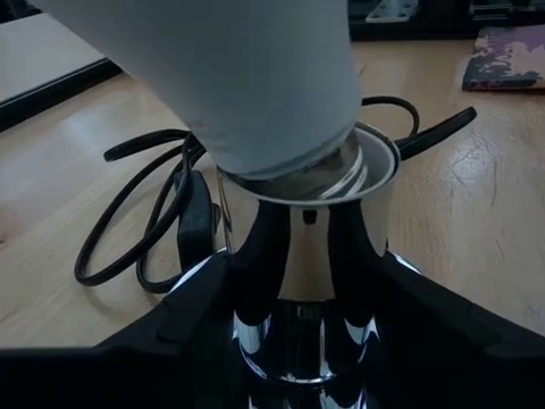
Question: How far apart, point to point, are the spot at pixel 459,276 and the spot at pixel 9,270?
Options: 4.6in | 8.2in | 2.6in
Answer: 8.2in

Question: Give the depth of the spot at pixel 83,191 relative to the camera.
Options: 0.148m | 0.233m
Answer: 0.233m

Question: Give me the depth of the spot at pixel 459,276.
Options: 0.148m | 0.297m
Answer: 0.148m

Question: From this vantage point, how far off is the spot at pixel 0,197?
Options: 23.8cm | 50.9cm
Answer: 23.8cm

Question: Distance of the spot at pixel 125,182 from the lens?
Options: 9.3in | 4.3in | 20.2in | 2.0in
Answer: 9.3in

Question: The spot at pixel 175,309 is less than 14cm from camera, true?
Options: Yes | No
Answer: Yes

